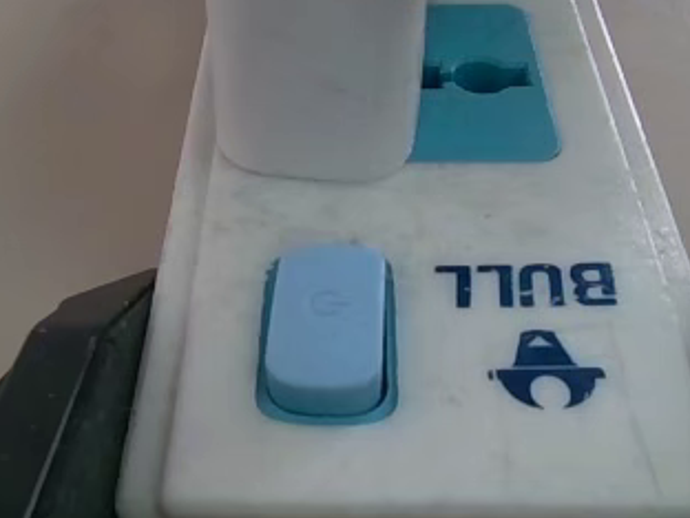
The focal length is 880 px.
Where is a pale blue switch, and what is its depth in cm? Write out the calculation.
Position in the image: (323, 350)
Opposite edges: (266, 330), (385, 330)
Span in the image = 385 - 266 = 119 px
Physical span ~ 1.1 cm
Depth = focal length * physical span / span in the image = 880 * 1.1 / 119 = 8.1 cm
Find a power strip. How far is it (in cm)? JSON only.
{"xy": [556, 472], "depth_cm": 7.6}
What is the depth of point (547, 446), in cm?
7.8
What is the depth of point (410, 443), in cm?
7.8
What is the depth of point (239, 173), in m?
0.103
